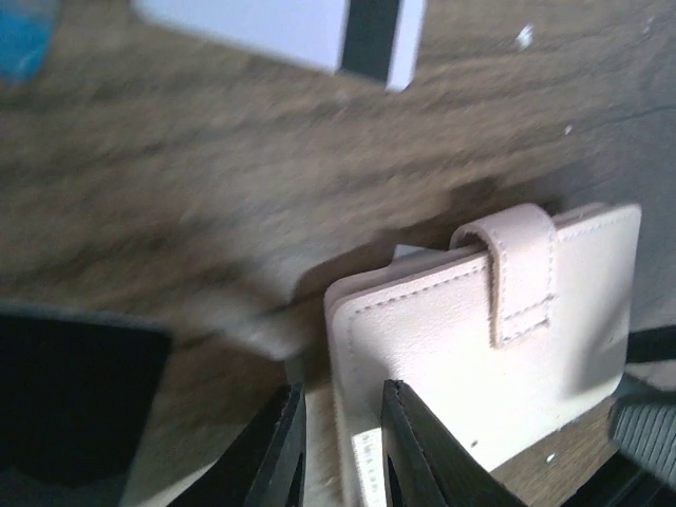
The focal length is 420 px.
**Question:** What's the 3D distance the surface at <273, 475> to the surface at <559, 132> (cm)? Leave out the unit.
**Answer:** 12.1

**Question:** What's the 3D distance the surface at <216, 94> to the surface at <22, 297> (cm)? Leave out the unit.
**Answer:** 4.4

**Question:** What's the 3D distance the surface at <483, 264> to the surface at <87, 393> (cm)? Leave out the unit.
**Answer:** 8.5

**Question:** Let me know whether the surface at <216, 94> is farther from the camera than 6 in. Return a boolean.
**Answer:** False

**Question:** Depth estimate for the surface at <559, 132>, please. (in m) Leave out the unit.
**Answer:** 0.124

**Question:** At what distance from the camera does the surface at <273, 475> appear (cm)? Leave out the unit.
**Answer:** 6.2

